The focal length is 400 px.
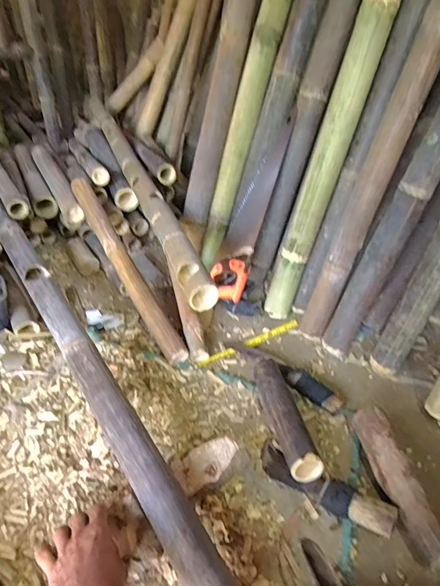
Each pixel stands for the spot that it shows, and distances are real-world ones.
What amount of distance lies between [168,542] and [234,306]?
1.960ft

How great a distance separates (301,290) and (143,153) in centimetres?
72.4

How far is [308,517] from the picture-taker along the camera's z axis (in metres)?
0.639

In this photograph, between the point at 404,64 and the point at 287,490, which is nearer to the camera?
the point at 287,490

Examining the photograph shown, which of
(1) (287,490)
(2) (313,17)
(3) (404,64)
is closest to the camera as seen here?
(1) (287,490)

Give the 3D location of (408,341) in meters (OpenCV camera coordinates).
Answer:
(0.396, 0.101, 0.844)

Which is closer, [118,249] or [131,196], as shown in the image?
[118,249]

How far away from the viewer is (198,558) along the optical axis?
0.508m

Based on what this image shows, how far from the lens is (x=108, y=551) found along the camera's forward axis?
1.635ft

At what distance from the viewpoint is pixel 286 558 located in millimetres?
591

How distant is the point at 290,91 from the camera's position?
959mm

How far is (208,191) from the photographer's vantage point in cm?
108.6

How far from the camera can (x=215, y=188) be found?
1087mm

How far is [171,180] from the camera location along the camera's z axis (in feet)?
3.787

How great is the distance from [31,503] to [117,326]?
1.447ft

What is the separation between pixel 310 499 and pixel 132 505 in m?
0.287

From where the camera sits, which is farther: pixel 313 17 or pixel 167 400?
pixel 313 17

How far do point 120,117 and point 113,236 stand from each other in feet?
4.308

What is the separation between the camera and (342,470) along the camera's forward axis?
2.321 ft

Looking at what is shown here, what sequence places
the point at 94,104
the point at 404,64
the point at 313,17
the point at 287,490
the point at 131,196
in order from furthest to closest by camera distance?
1. the point at 94,104
2. the point at 131,196
3. the point at 313,17
4. the point at 404,64
5. the point at 287,490

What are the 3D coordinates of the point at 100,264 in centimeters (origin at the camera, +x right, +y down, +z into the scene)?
(-34.7, -8.4, 117.1)

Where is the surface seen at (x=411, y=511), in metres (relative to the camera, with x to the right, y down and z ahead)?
(0.287, 0.328, 0.602)

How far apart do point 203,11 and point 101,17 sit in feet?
3.841
